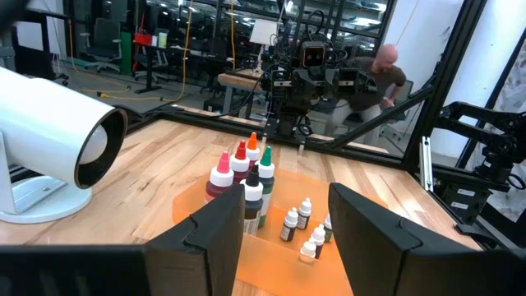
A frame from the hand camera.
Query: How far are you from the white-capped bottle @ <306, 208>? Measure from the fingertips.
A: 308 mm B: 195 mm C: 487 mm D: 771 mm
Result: A
